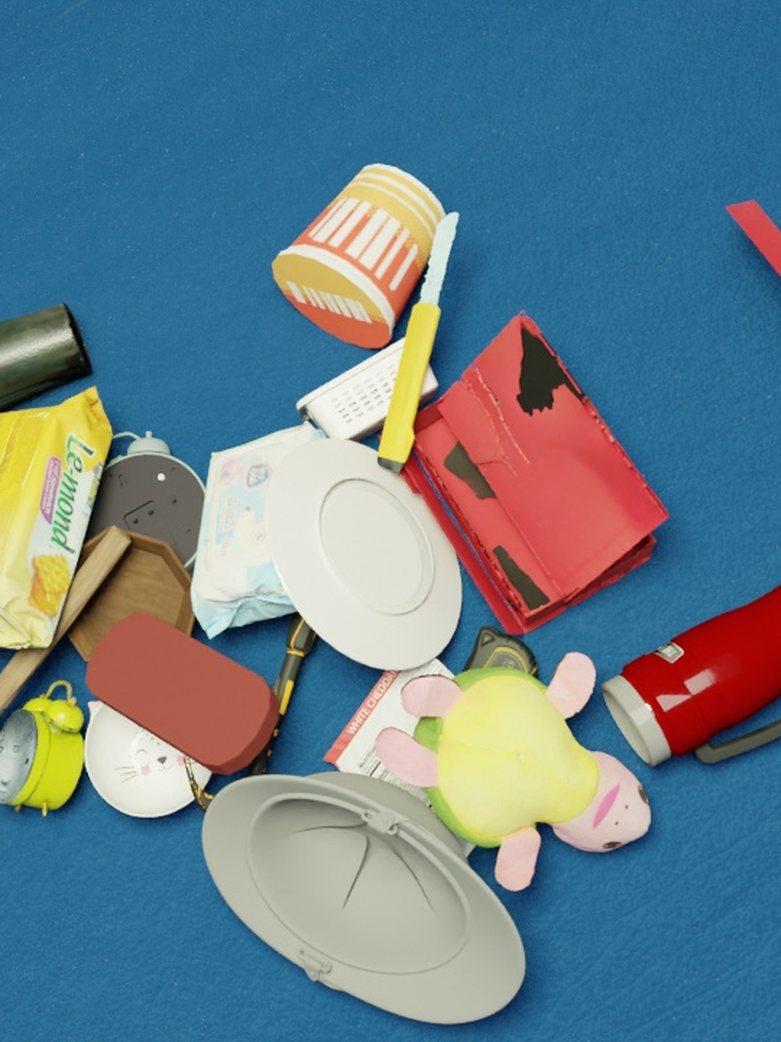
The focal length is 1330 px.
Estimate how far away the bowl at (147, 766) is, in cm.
114.7
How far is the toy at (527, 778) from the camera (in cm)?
104.0
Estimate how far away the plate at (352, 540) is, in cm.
110.0
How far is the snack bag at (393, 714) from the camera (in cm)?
110.7
